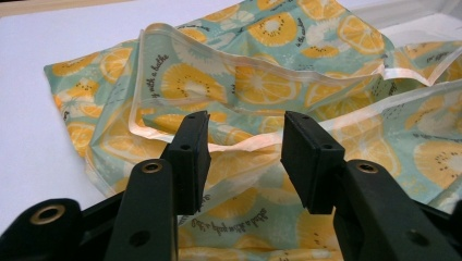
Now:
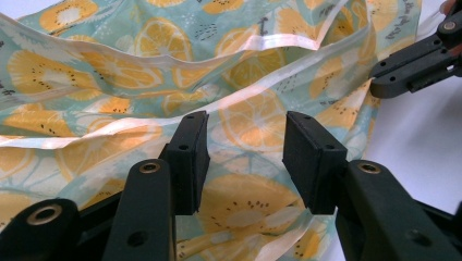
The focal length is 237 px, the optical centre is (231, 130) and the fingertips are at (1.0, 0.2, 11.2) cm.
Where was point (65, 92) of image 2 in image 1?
[195, 102]
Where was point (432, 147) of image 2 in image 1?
out of view
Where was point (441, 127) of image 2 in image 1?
out of view
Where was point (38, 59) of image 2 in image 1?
[190, 71]
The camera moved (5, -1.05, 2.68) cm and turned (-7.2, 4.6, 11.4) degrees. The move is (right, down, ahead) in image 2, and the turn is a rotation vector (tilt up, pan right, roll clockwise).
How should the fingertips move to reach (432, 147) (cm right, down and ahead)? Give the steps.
In image 1: out of view, so can't triangulate
Depth ~ 17.6 cm
Right of the camera ~ 15.1 cm
Down from the camera ~ 1.3 cm
Offset = (right, down, depth) - fingertips = (15.1, 1.3, 17.6) - (1.0, 0.2, 11.2) = (14.1, 1.1, 6.4) cm
Would the fingertips close on that exact spot? no
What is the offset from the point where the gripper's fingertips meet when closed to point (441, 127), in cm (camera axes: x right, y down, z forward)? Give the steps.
In image 1: out of view, so can't triangulate
Depth ~ 18.5 cm
Right of the camera ~ 16.6 cm
Down from the camera ~ -0.2 cm
Offset = (right, down, depth) - fingertips = (16.6, -0.2, 18.5) - (1.0, 0.2, 11.2) = (15.6, -0.4, 7.3) cm
Would the fingertips close on that exact spot? no
